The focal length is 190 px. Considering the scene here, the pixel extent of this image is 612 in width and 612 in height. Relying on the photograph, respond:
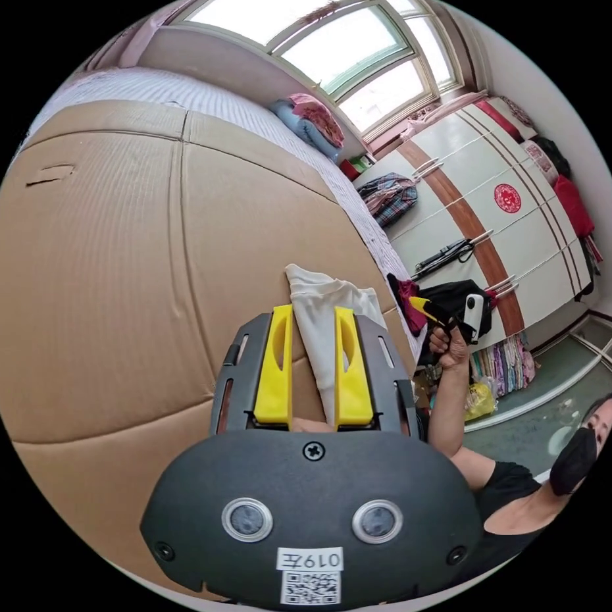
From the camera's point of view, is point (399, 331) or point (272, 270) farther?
point (399, 331)

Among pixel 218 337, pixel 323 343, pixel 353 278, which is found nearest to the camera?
pixel 218 337

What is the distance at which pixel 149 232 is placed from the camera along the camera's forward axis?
0.233 m

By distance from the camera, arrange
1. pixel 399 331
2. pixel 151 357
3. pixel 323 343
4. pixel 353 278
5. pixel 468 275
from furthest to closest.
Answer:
1. pixel 468 275
2. pixel 399 331
3. pixel 353 278
4. pixel 323 343
5. pixel 151 357

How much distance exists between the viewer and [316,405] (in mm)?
322

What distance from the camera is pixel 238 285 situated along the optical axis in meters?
0.324

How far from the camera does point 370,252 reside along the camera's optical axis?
3.544ft

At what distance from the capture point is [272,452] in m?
0.046

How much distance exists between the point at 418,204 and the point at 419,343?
7.298ft

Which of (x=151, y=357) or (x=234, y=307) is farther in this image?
(x=234, y=307)

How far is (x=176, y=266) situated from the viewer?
9.96 inches

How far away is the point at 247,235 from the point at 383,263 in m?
1.045

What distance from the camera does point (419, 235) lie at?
88.14 inches

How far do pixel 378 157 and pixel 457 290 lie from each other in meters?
2.696

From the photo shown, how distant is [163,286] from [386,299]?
84.6cm

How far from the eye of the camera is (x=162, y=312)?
0.216m

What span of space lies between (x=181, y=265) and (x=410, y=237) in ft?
9.334

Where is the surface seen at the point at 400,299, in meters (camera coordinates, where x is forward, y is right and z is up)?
(1.029, 0.567, 0.043)

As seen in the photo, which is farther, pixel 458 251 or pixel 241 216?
pixel 458 251

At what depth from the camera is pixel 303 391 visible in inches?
12.58

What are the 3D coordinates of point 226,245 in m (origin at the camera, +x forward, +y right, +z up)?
(0.340, -0.160, 0.121)

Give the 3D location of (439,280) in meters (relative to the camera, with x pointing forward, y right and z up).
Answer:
(2.106, 1.808, 0.348)

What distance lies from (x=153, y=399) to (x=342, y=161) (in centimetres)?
379.4
